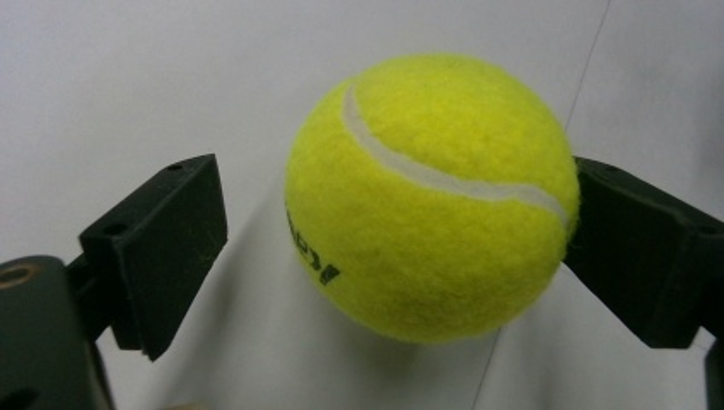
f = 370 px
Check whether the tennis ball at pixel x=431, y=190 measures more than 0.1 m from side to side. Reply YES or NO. NO
